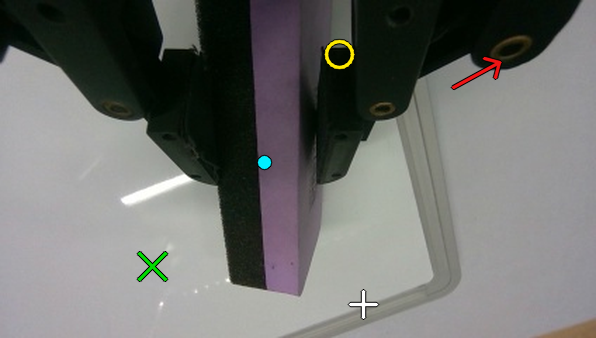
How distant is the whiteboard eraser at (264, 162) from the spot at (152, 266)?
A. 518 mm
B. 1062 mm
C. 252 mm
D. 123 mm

D. 123 mm

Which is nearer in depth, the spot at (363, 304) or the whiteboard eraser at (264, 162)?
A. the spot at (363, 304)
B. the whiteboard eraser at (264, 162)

B. the whiteboard eraser at (264, 162)

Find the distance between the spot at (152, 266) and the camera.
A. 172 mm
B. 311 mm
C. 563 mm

A. 172 mm

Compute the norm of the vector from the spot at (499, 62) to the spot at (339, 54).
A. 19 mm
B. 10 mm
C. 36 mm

C. 36 mm

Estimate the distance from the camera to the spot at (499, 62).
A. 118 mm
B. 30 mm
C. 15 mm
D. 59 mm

D. 59 mm

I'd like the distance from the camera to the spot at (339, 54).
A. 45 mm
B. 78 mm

B. 78 mm

